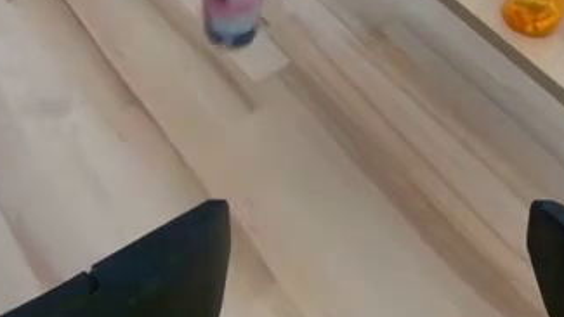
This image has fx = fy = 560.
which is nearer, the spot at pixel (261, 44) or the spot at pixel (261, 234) spot at pixel (261, 234)
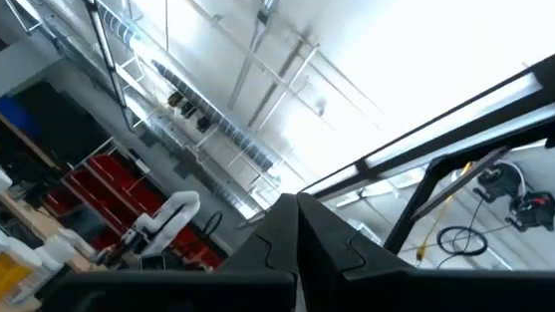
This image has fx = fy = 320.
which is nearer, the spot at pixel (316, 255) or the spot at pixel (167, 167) spot at pixel (316, 255)
